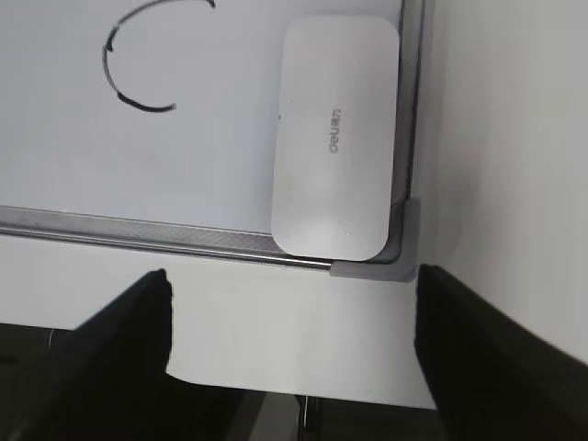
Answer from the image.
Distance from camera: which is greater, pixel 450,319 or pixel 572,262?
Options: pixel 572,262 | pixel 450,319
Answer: pixel 572,262
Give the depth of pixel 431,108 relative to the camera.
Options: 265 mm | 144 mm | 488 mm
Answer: 265 mm
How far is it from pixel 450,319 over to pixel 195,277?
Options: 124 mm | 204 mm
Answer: 204 mm
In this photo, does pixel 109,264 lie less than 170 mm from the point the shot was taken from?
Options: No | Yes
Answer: No
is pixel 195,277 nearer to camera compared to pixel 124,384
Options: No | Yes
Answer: No
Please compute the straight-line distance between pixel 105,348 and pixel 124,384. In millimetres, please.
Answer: 13 mm.
